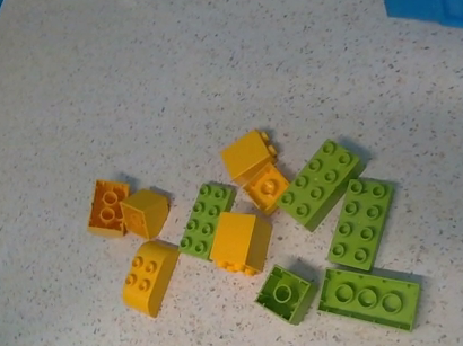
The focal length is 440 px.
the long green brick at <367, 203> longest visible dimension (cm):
6.5
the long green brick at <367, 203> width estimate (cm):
3.2
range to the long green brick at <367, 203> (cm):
31.7
